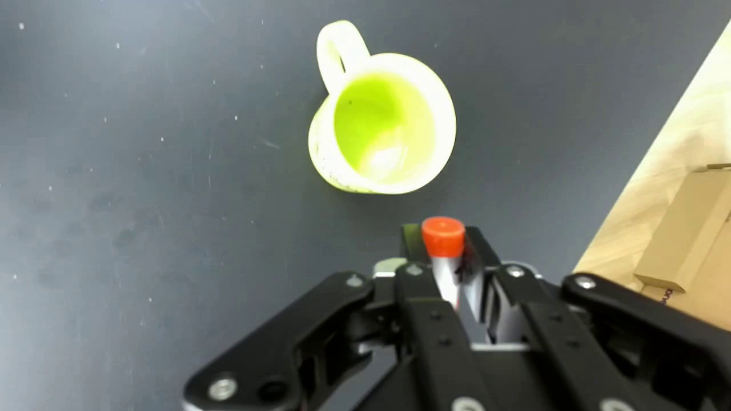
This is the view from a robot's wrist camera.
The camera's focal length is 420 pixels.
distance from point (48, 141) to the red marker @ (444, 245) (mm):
297
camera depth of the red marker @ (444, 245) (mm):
154
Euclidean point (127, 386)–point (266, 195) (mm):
176
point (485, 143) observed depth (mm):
388
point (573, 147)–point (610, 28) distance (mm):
130
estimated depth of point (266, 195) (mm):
336
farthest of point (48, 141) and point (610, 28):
point (610, 28)
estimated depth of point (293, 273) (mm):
344
